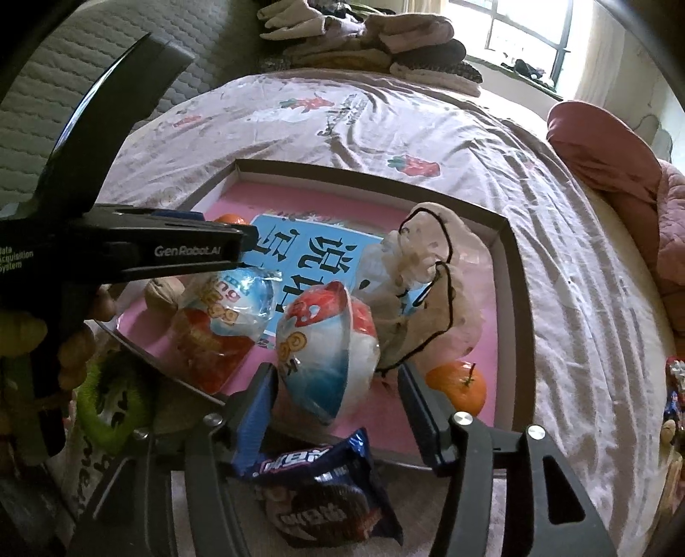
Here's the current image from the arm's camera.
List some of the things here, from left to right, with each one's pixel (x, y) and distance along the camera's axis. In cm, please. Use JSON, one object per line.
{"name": "walnut", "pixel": [162, 294], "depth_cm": 15.0}
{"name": "red white wrapped snack", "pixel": [220, 316], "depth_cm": 12.1}
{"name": "pink cardboard box", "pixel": [249, 189], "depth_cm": 25.8}
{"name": "blue book", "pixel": [307, 254], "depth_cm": 20.7}
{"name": "red white wrapped snack", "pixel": [327, 348], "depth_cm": 10.6}
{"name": "blue snack package", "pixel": [328, 495], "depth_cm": 8.0}

